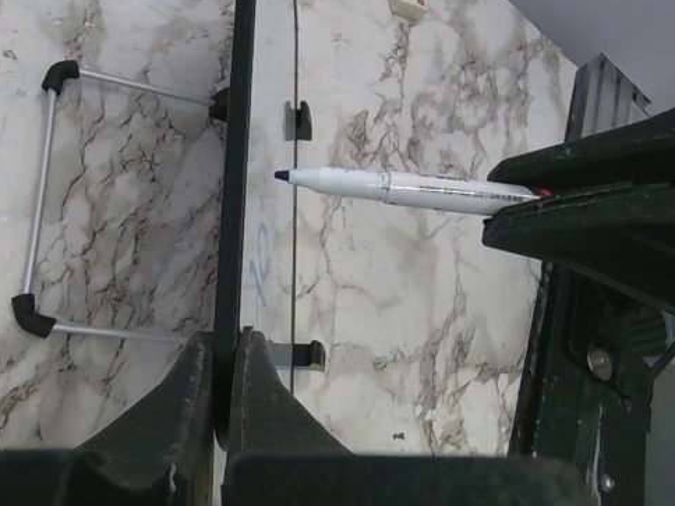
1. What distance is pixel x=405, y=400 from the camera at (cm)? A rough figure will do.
about 41 cm
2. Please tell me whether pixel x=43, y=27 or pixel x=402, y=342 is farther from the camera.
pixel x=402, y=342
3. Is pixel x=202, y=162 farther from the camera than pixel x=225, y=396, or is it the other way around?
pixel x=202, y=162
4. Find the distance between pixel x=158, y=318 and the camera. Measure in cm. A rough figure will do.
about 32 cm
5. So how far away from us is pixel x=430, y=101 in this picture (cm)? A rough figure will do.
about 54 cm
